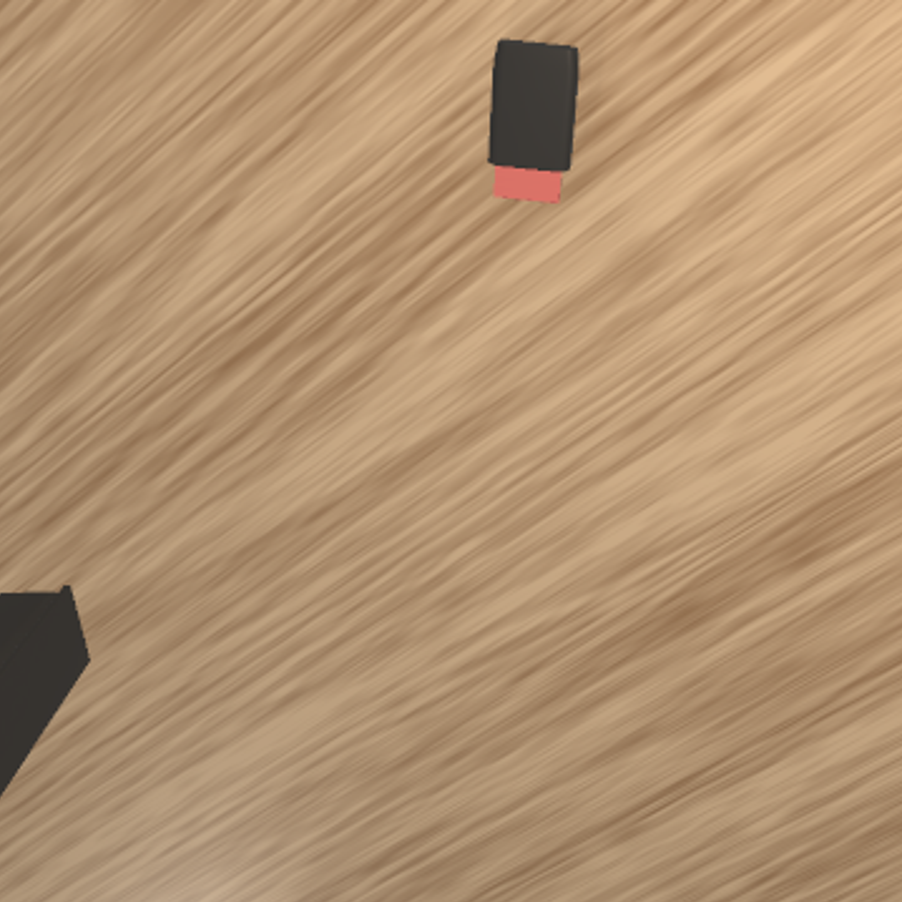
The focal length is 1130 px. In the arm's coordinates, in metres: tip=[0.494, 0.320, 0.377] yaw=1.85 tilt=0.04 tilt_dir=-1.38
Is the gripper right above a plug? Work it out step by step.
Plug: at (531, 119)
Spot straight below the gripper: (597, 104)
Error right in the picture ≈ -0.021 m
Error up in the picture ≈ -0.002 m
Picture right, in the arm's axes = (cos(yaw), sin(yaw)) = (cos(1.85), sin(1.85)) = (-0.276, 0.961)
Picture up, in the arm's axes = (-sin(yaw), cos(yaw)) = (-0.961, -0.276)
Move = error right × picture right + error up × picture up = -0.021 × (-0.276, 0.961) + (-0.002) × (-0.961, -0.276) = (0.008, -0.020) m
Goal = tip + move = (0.494, 0.320) + (0.008, -0.020) = (0.502, 0.300) m
Distance to move = √(0.008² + (-0.020)²) = 0.022 m
Lined up (within 0.02 m)? 0.022 ≥ 0.02, so no
